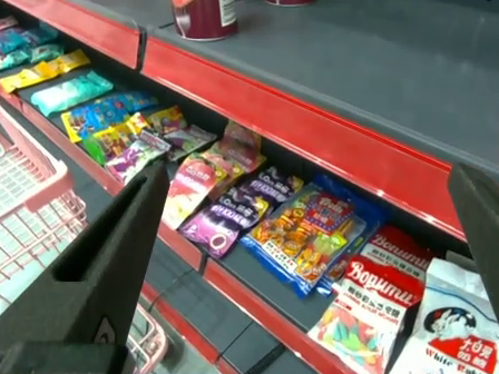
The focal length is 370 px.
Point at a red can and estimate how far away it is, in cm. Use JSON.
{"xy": [204, 5], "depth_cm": 32.5}
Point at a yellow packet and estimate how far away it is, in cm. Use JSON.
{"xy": [36, 75], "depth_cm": 116.6}
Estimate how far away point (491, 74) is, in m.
0.311
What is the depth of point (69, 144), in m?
0.920
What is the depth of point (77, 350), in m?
0.064
